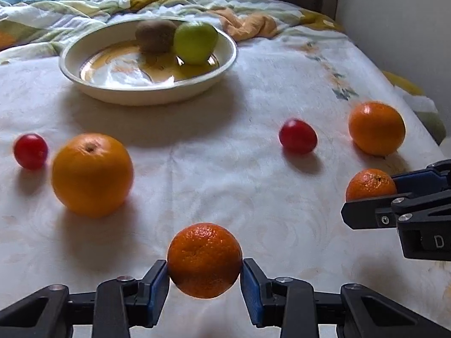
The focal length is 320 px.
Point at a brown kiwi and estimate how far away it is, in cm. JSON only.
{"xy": [154, 35], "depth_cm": 33.3}
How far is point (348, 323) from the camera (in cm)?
8.1
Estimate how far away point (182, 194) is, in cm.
22.9
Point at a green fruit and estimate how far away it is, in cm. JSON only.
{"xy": [194, 37], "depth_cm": 30.9}
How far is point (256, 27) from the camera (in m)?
0.854
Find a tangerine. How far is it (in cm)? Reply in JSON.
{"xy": [93, 173], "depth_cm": 18.4}
